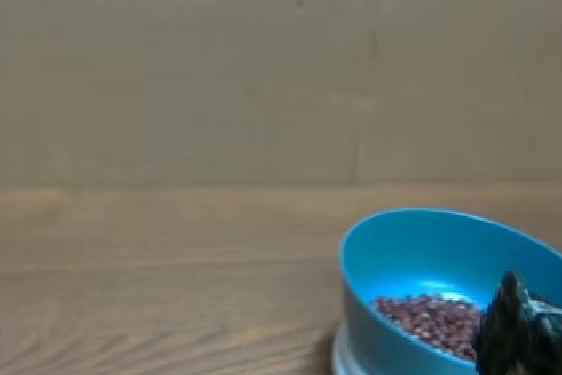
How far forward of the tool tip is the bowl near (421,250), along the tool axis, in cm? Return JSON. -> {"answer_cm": 26.0}
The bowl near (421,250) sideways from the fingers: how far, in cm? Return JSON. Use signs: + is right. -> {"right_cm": 14.1}
